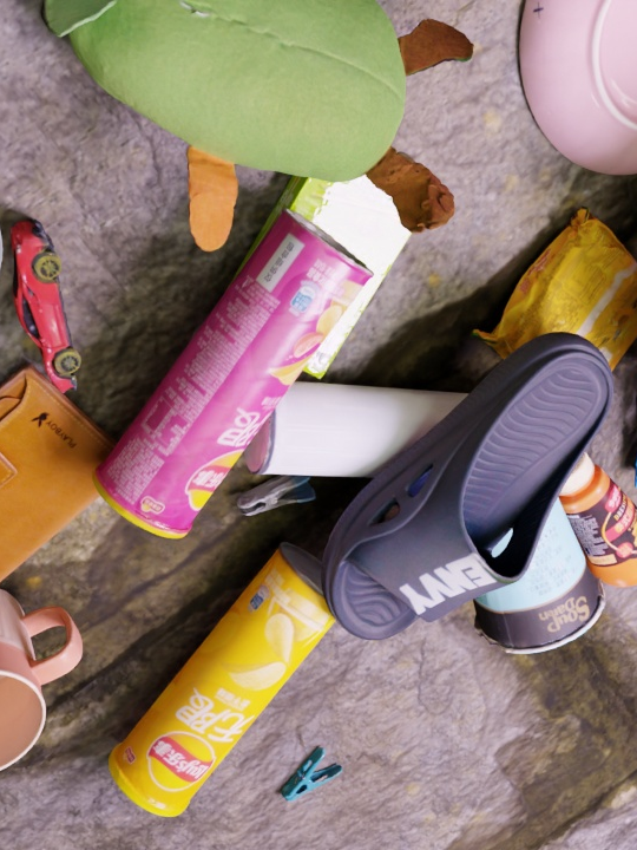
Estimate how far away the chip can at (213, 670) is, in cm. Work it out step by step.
Opposite edges: (318, 562), (129, 799)
Real size across the view ≈ 22.8 cm
Size in the image = sqrt((318 - 129)^2 + (799 - 562)^2) = 303 px
Focal length ≈ 1080 px
Depth = focal length * real size / size in the image = 1080 * 22.8 / 303 = 81.3 cm
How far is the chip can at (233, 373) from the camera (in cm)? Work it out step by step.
Opposite edges: (329, 240), (127, 521)
Real size across the view ≈ 21.7 cm
Size in the image = sqrt((329 - 127)^2 + (521 - 240)^2) = 346 px
Depth = focal length * real size / size in the image = 1080 * 21.7 / 346 = 67.7 cm
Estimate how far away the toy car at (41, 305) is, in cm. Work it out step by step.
Opposite edges: (24, 219), (59, 390)
Real size across the view ≈ 10.6 cm
Size in the image = sqrt((59 - 24)^2 + (390 - 219)^2) = 175 px
Depth = focal length * real size / size in the image = 1080 * 10.6 / 175 = 65.4 cm
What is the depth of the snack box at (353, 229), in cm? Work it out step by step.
Opposite edges: (399, 218), (305, 372)
Real size across the view ≈ 12.0 cm
Size in the image = sqrt((399 - 305)^2 + (372 - 218)^2) = 180 px
Depth = focal length * real size / size in the image = 1080 * 12.0 / 180 = 72.0 cm
